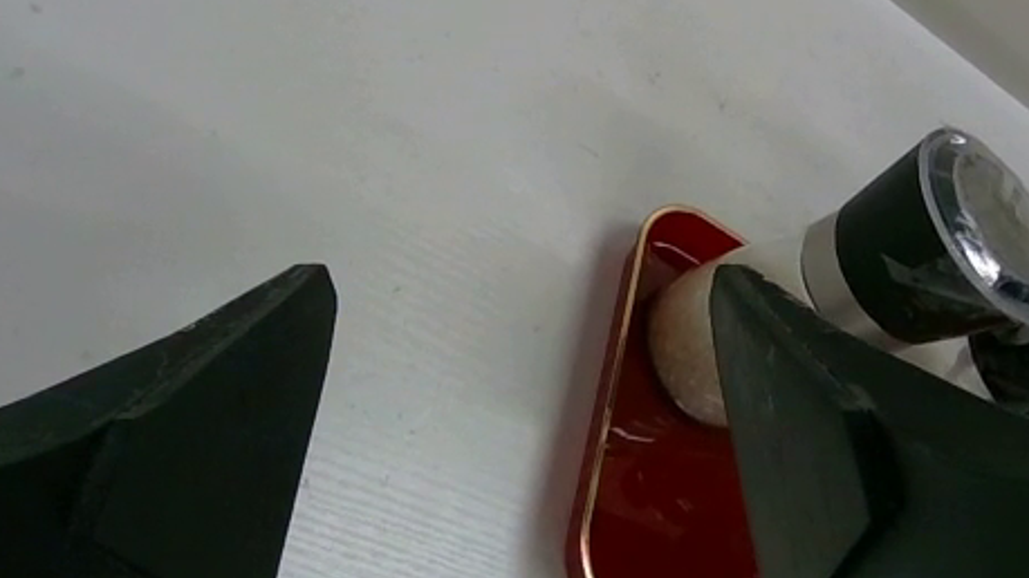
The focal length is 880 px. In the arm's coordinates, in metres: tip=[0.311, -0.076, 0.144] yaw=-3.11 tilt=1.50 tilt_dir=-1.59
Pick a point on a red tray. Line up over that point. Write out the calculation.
Red tray: pixel (660, 545)
Spot straight below the gripper: (260, 471)
Offset right in the image ≈ 0.139 m
Offset up in the image ≈ -0.003 m
Image right, in the arm's axes = (cos(yaw), sin(yaw)) = (cos(-3.11), sin(-3.11)) = (-1.000, -0.032)
Image up, in the arm's axes = (-sin(yaw), cos(yaw)) = (0.032, -1.000)
Move = offset right · image right + offset up · image up = 0.139 · (-1.000, -0.032) + (-0.003) · (0.032, -1.000) = (-0.139, -0.001) m
New position = tip + move = (0.311, -0.076) + (-0.139, -0.001) = (0.172, -0.077) m
Length of the move = √((-0.139)² + (-0.001)²) = 0.139 m
Lined up to begin with (within 0.02 m)? 0.139 ≥ 0.02, so no
